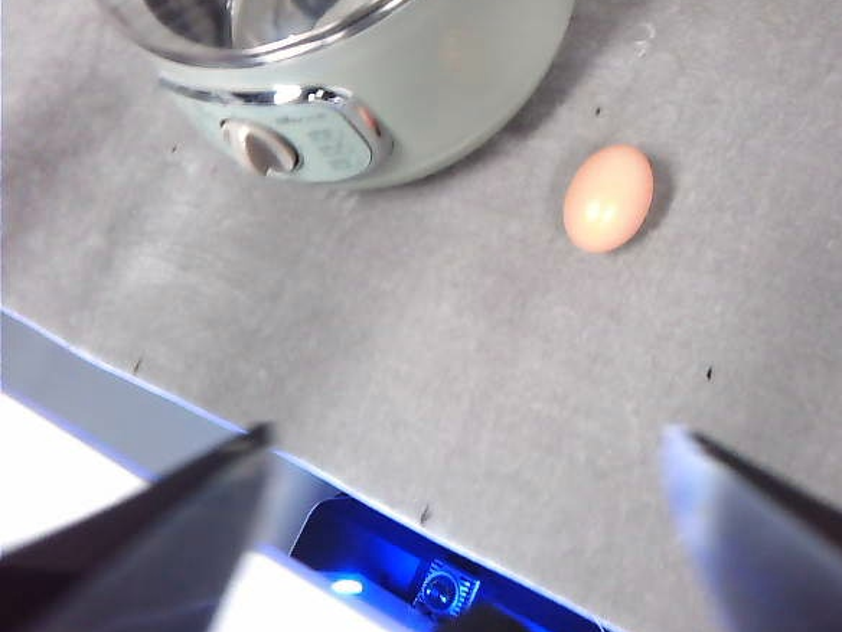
Q: Judging by the camera image, is 'the gripper is not to the left of the egg near 610,192' false or true?
A: false
Q: Seen from the wrist camera, if the arm fetches the lid and brings it back to the gripper's starting point, is the trip back a move to the left?
A: no
Q: From the middle of the image, which direction, right or left, should a sideways sweep go so that it meets the egg near 610,192 on its way to the border?
A: right
Q: If the gripper slid straight sideways into the lid, which side of the lid, as the camera sees it, would take the hit, left or right?
A: right
